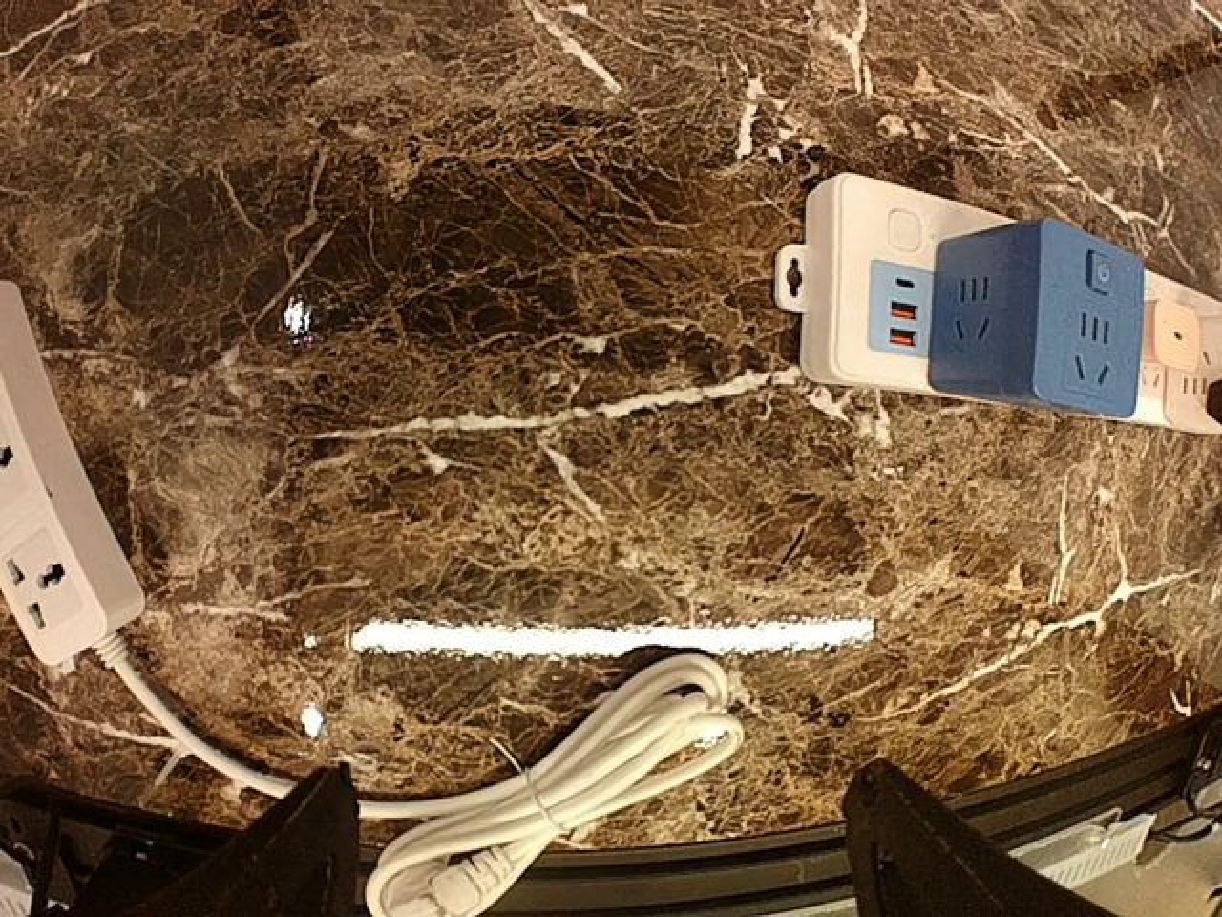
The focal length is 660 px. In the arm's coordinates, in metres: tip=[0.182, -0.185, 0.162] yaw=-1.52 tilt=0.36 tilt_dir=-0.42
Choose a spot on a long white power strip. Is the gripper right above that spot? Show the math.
Long white power strip: pixel (69, 587)
Spot straight below the gripper: (537, 567)
Gap right in the image ≈ -0.181 m
Gap up in the image ≈ 0.001 m
Image right, in the arm's axes = (cos(yaw), sin(yaw)) = (cos(-1.52), sin(-1.52)) = (0.051, -0.999)
Image up, in the arm's axes = (-sin(yaw), cos(yaw)) = (0.999, 0.051)
Move = gap right × image right + gap up × image up = -0.181 × (0.051, -0.999) + 0.001 × (0.999, 0.051) = (-0.008, 0.181) m
New position = tip + move = (0.182, -0.185) + (-0.008, 0.181) = (0.174, -0.004) m
Distance to move = √((-0.008)² + 0.181²) = 0.181 m
Lined up (within 0.02 m)? 0.181 ≥ 0.02, so no
